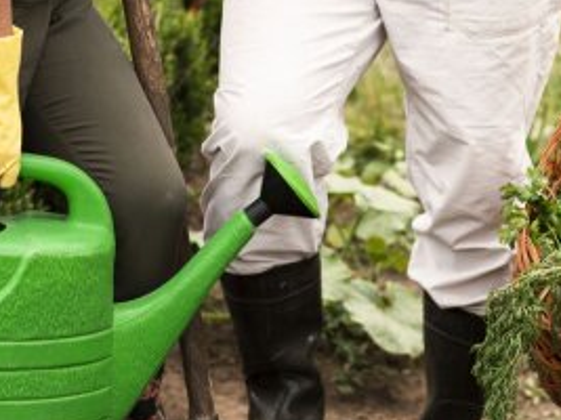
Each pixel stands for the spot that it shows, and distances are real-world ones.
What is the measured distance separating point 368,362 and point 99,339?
4.40 feet

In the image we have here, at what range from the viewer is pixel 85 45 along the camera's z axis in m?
2.78

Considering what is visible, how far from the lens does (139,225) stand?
2.75 meters

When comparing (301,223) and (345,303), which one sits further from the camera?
(345,303)

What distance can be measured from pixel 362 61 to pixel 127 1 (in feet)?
1.31

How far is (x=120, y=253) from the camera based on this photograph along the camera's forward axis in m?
2.76

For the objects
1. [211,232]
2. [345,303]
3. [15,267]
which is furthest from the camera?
[345,303]

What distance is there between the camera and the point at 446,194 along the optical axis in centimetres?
296

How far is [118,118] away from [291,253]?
44cm

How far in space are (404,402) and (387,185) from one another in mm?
690

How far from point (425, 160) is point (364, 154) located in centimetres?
157

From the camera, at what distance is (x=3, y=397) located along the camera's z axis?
2.53 meters

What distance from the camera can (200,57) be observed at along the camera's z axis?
421 centimetres

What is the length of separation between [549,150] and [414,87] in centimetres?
25

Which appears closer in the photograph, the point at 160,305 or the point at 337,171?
the point at 160,305

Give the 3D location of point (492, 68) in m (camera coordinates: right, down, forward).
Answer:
(0.34, -0.23, 2.89)

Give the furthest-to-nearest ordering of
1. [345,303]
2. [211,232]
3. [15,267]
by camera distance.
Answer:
1. [345,303]
2. [211,232]
3. [15,267]

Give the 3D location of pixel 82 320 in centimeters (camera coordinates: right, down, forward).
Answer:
(-28, 15, 255)

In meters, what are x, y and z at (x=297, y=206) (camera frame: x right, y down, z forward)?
(0.03, 0.00, 2.71)

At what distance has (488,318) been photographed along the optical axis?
2719mm

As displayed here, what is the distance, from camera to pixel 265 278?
9.98ft

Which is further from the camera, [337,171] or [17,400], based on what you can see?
[337,171]

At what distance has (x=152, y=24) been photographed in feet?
9.81
